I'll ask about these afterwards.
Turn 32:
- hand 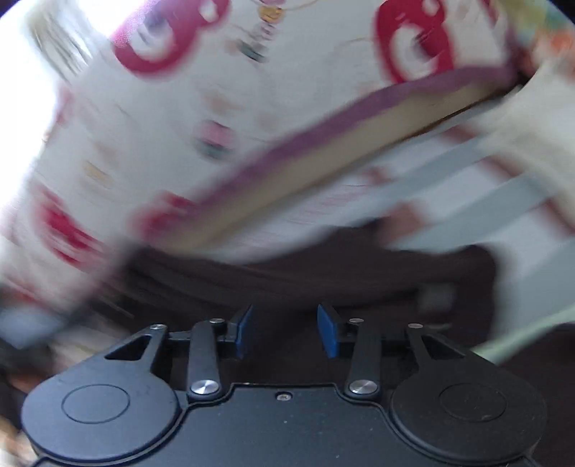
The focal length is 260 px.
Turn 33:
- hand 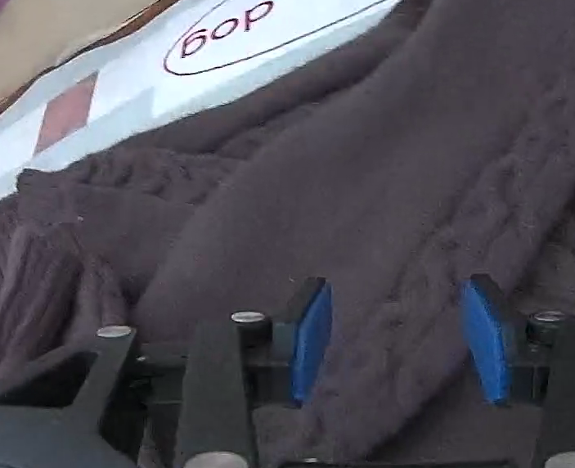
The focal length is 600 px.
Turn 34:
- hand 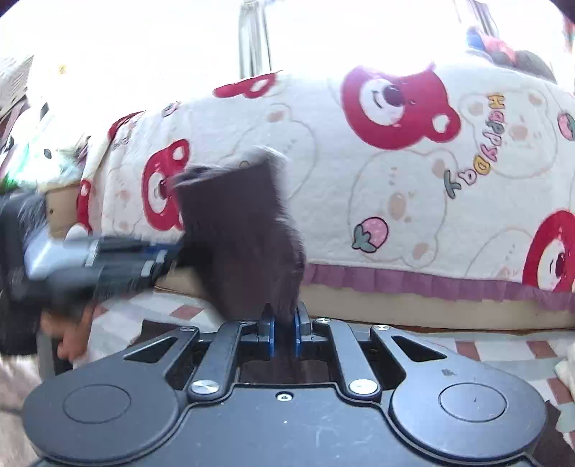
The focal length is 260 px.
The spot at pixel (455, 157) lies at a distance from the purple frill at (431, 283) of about 24 cm.
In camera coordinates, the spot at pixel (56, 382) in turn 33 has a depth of 9 cm.
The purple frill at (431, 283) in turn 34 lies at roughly 45 cm from the camera.
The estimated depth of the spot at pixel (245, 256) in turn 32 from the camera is 49 cm.
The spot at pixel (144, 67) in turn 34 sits 98 cm from the camera.
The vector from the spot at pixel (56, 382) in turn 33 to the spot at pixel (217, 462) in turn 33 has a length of 4 cm.
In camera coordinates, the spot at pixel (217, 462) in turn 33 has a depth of 6 cm.
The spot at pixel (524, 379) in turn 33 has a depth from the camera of 9 cm.
